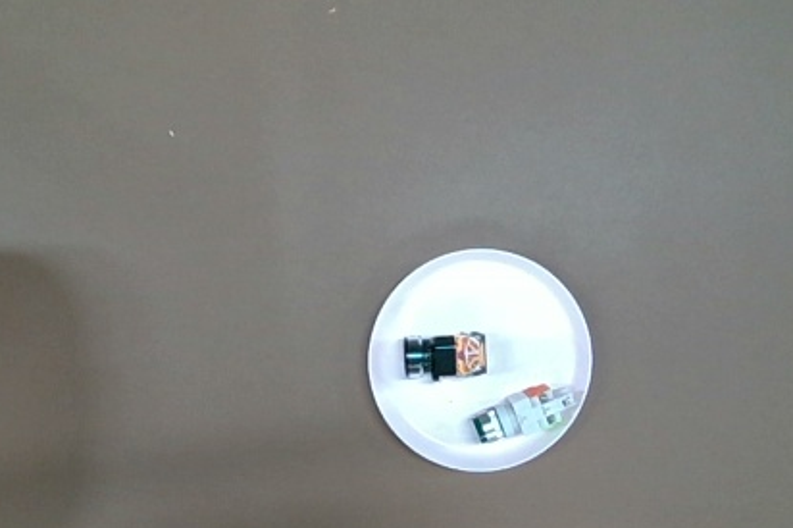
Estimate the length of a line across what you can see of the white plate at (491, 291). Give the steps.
True size ≈ 18.4 cm
Edges: (401, 438), (558, 282)
Size in the image = √((558 - 401)² + (438 - 282)²) = 221 px
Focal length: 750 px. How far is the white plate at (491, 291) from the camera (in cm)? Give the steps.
Distance from the camera = focal length · true size / size in the image = 750 · 18.4 / 221 = 62.4 cm
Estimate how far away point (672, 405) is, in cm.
63.3
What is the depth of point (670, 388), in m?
0.632
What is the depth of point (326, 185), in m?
0.623
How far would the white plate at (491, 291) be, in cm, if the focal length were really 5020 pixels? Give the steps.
Distance from the camera = focal length · true size / size in the image = 5020 · 18.4 / 221 = 418.0 cm
